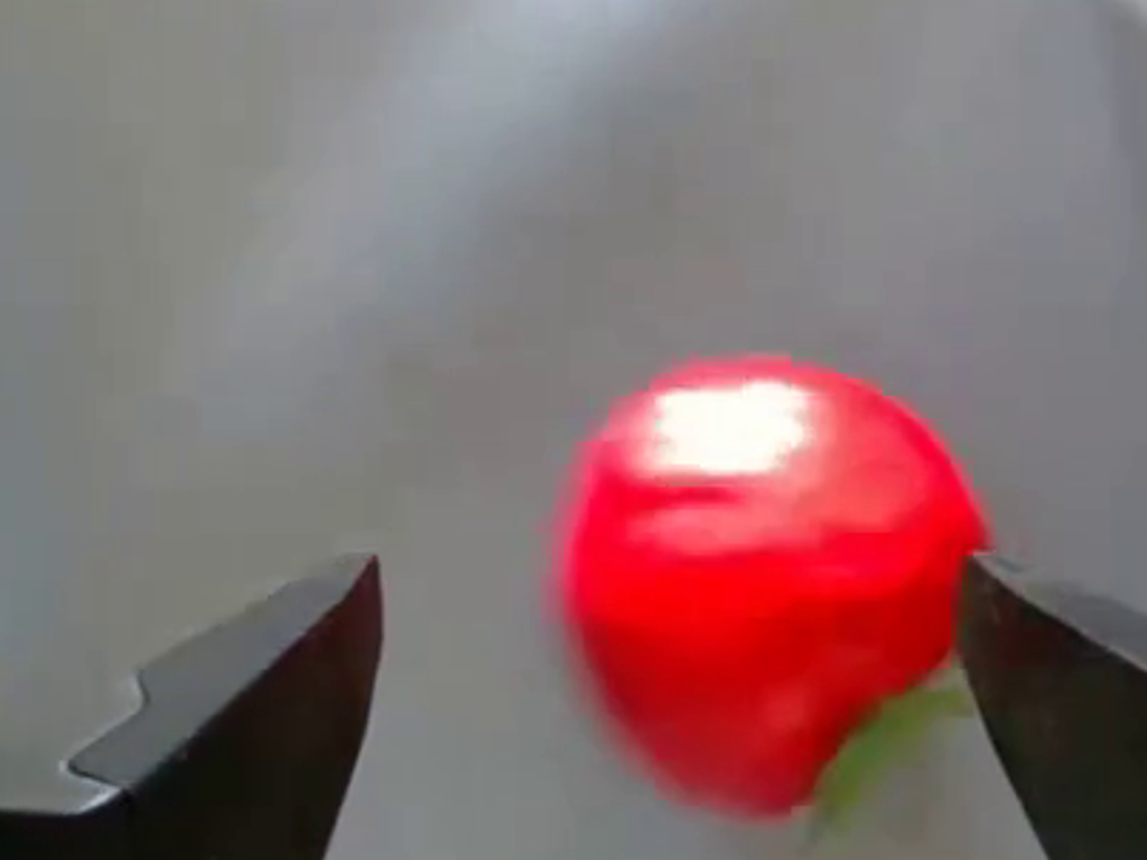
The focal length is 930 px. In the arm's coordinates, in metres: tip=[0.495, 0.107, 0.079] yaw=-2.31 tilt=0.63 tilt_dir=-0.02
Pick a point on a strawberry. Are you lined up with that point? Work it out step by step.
Strawberry: at (758, 610)
Spot straight below the gripper: (744, 602)
Gap right in the image ≈ 0.001 m
Gap up in the image ≈ -0.001 m
Image right, in the arm's axes = (cos(yaw), sin(yaw)) = (cos(-2.31), sin(-2.31)) = (-0.674, -0.739)
Image up, in the arm's axes = (-sin(yaw), cos(yaw)) = (0.739, -0.674)
Move = gap right × image right + gap up × image up = 0.001 × (-0.674, -0.739) + (-0.001) × (0.739, -0.674) = (-0.001, 0.000) m
Target = tip + move = (0.495, 0.107) + (-0.001, 0.000) = (0.494, 0.107) m
Length of the move = √((-0.001)² + 0.000²) = 0.001 m
Lined up (within 0.02 m)? 0.001 < 0.02, so yes
